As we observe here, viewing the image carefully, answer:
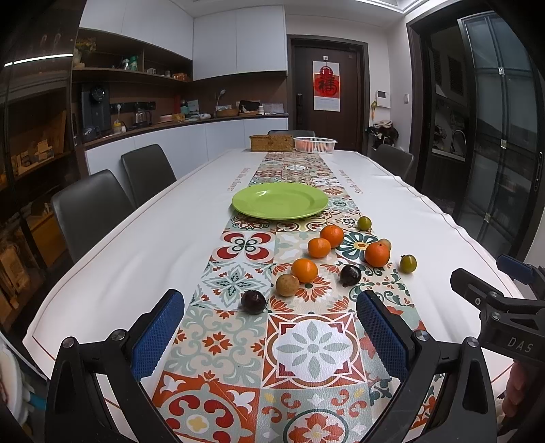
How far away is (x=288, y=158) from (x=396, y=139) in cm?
171.3

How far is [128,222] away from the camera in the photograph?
0.439 m

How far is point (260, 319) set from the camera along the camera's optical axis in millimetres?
220

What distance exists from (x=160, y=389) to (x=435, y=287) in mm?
370

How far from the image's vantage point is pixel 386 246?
28.1cm

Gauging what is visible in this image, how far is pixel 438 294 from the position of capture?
0.221m

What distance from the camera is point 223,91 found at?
198.3 centimetres

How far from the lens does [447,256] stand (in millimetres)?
290

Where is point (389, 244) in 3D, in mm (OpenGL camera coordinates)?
(195, -22, -302)

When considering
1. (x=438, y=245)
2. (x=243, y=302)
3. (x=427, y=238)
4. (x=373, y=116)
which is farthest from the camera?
(x=373, y=116)

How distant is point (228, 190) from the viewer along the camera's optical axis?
595 mm

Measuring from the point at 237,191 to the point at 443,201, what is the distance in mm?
2389

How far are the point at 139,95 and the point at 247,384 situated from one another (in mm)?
2141

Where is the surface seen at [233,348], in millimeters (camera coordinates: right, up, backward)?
(-37, -118, -187)

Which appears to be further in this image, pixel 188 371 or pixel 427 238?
pixel 427 238

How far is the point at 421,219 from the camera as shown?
418mm

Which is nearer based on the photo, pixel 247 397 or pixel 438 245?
pixel 247 397
